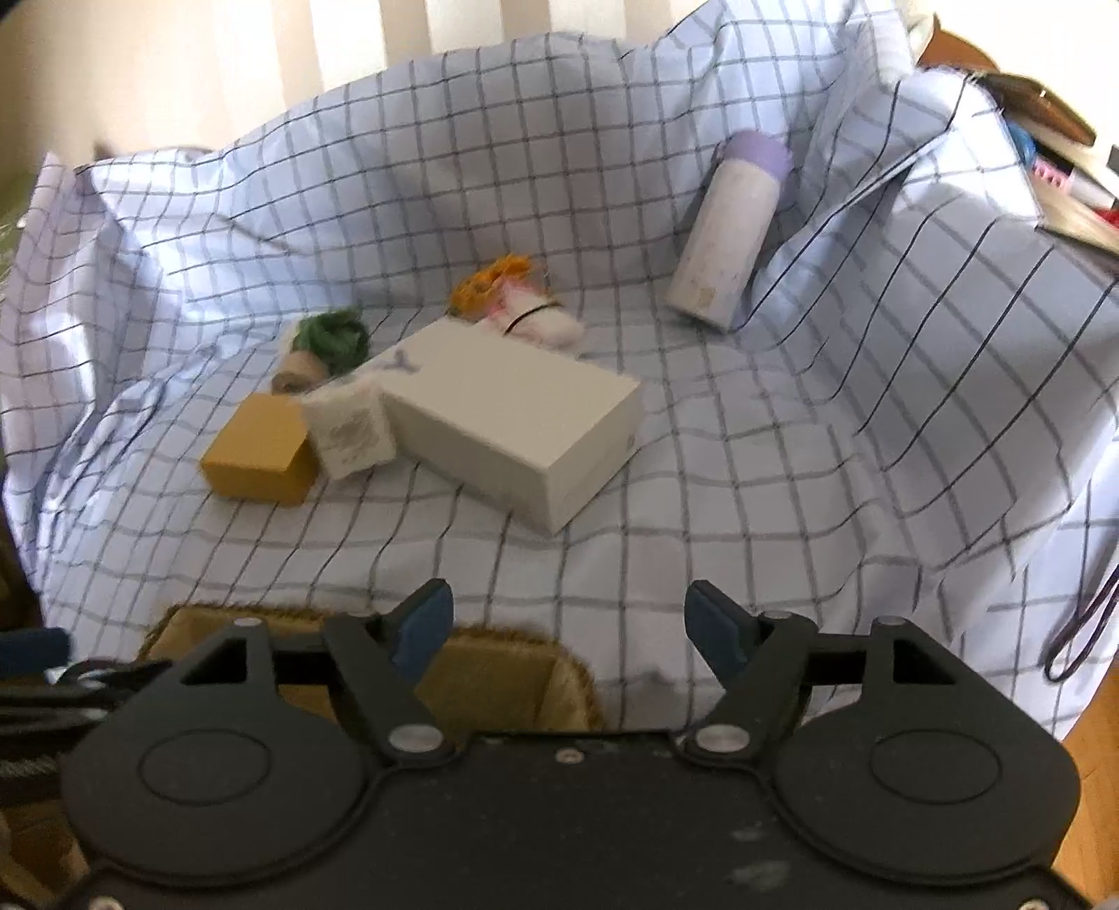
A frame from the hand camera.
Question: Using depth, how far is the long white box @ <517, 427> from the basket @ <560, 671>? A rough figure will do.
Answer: 5 inches

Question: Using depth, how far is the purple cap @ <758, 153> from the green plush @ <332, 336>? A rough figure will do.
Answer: 15 inches

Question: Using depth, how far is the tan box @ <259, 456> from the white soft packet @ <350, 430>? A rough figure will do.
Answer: 3 inches

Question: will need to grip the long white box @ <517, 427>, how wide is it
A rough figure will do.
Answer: 4 inches

